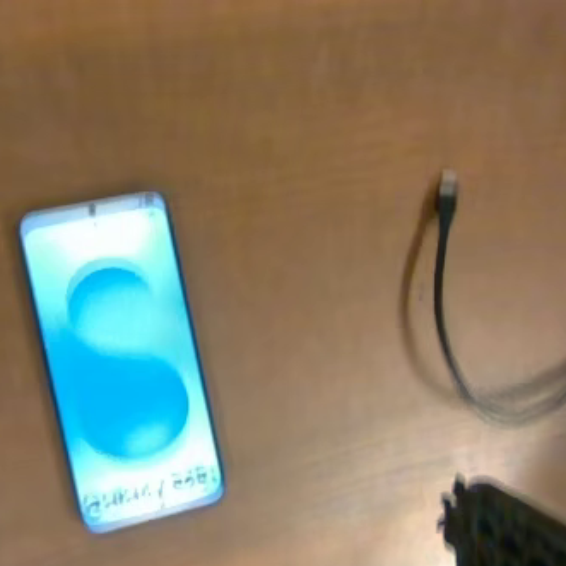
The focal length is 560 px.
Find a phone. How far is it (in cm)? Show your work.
Pixel: (98, 248)
Opposite edges: (88, 201), (156, 517)
Size in the image = √((156 − 88)² + (517 − 201)²) = 323 px
Actual size ≈ 16.8 cm
Distance = focal length × actual size ÷ size in the image = 560 × 16.8 ÷ 323 = 29.1 cm
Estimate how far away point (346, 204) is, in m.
0.317
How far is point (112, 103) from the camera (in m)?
0.296
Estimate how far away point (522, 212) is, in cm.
33.7
